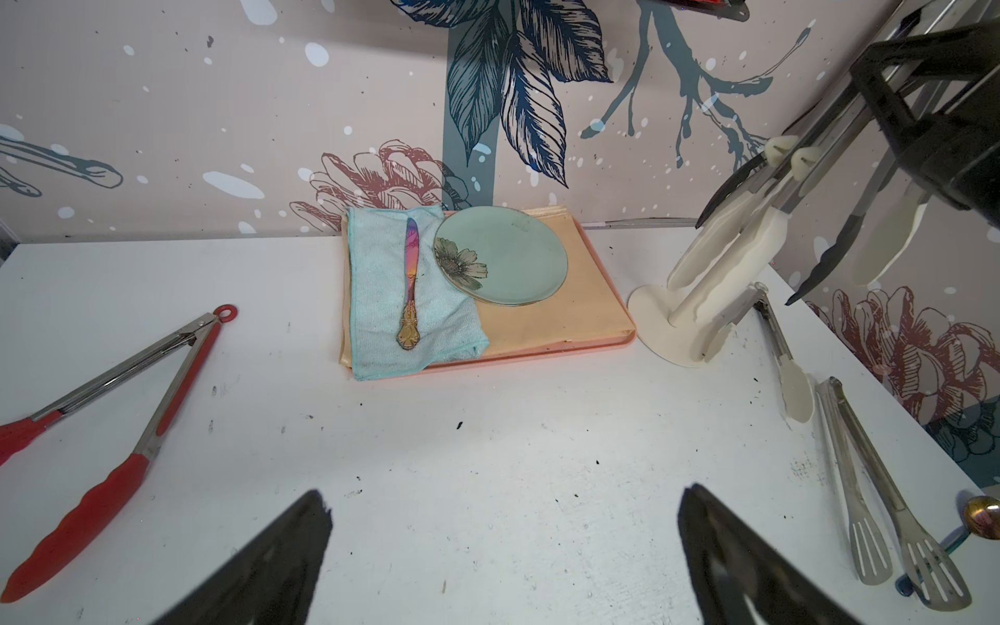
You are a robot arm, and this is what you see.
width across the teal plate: 19.6 cm
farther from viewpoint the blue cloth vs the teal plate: The teal plate
